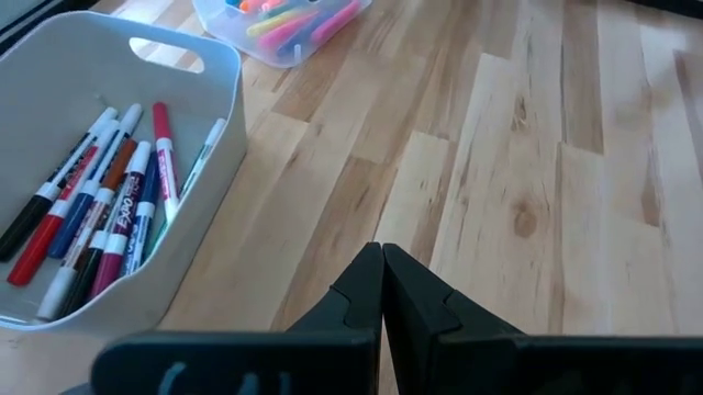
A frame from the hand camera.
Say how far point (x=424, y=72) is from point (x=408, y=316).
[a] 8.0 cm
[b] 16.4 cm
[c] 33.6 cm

c

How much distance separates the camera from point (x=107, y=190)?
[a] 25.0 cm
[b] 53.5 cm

a

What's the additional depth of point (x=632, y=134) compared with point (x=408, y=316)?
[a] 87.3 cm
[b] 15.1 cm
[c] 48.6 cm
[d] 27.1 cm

d

